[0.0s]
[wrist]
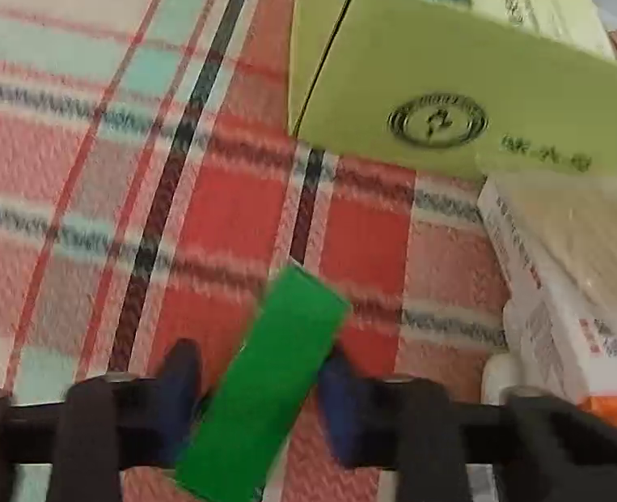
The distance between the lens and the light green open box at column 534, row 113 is 0.198 m.
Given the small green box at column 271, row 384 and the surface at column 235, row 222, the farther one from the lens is the surface at column 235, row 222.
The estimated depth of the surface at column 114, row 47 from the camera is 0.225 m.
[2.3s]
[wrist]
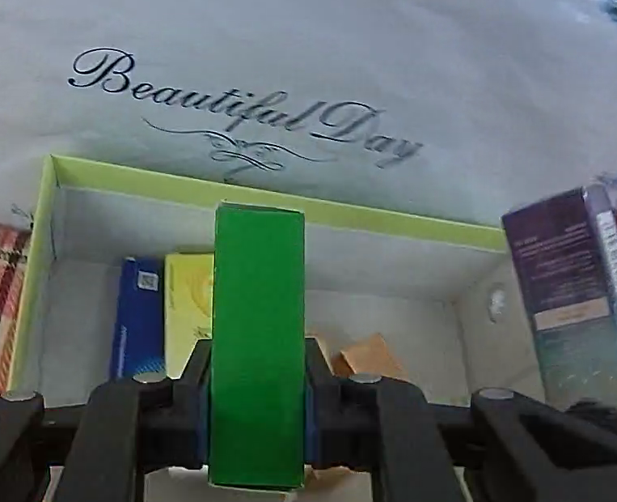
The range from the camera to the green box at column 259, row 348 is 0.115 m.
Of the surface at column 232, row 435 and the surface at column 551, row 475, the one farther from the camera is the surface at column 232, row 435.
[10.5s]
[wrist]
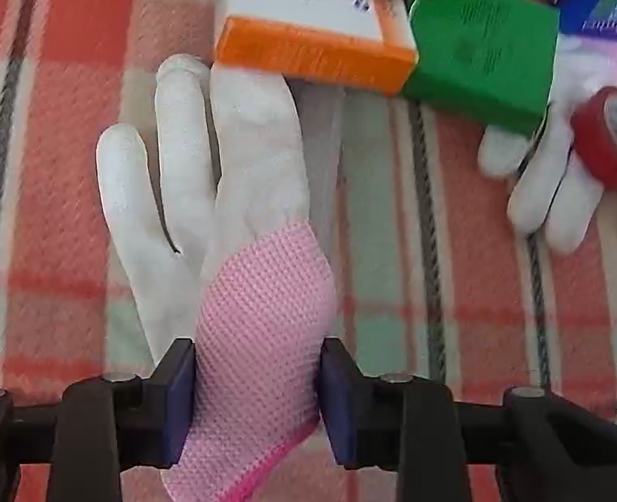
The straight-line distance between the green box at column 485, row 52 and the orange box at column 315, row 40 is 0.078 m.
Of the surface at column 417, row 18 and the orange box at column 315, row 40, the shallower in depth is the orange box at column 315, row 40.
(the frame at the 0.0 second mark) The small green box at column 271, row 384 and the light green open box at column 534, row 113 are 0.133 m apart.
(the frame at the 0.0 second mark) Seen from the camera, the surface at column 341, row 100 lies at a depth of 0.200 m.
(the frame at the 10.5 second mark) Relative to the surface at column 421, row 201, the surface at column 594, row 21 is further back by 0.036 m.
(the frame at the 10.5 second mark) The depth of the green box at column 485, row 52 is 0.218 m.
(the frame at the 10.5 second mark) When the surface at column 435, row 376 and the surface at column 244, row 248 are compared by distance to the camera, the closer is the surface at column 244, row 248.
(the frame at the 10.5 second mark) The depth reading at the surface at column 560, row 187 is 0.237 m.
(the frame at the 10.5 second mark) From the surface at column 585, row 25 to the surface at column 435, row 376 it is 0.188 m.
